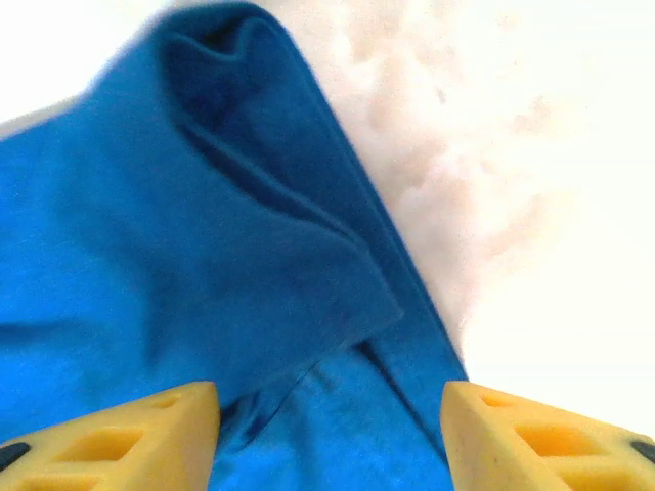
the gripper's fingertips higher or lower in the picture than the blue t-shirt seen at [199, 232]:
lower
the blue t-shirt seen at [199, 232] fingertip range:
5cm
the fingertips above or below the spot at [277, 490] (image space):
above
